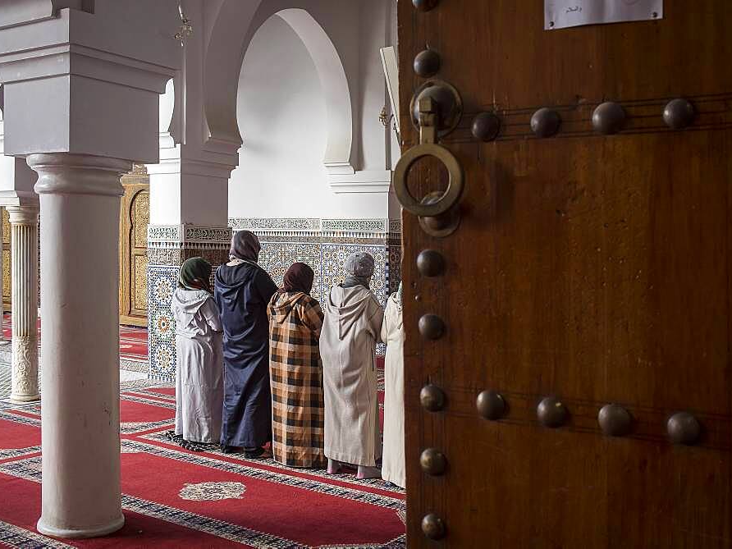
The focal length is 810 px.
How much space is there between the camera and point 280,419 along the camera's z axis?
396 centimetres

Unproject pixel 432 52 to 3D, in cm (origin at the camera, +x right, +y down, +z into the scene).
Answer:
(9, -30, 109)

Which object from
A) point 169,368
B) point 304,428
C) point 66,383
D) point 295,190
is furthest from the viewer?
point 295,190

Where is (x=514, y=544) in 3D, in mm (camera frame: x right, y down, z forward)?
(194, 352, 1061)

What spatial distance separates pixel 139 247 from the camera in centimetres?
1023

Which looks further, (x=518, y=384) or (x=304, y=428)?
(x=304, y=428)

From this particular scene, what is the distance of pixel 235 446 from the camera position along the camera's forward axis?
164 inches

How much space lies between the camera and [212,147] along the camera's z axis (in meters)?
6.04

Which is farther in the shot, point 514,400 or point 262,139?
point 262,139

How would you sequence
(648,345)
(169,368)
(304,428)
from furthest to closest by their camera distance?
(169,368)
(304,428)
(648,345)

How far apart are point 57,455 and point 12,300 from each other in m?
3.14

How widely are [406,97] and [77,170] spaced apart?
1938mm

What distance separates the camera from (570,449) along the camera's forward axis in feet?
3.35

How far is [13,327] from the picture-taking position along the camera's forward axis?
562 centimetres

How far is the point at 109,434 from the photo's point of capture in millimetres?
2868

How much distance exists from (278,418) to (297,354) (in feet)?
1.11

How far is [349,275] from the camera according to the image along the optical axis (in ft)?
12.5

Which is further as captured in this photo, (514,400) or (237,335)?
(237,335)

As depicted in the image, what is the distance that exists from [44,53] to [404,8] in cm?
197

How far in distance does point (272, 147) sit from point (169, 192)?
2.36 meters

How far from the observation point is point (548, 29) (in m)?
1.03

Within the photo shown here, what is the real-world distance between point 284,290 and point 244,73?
4.72m

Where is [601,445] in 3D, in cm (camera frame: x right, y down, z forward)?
(29, 21, 100)
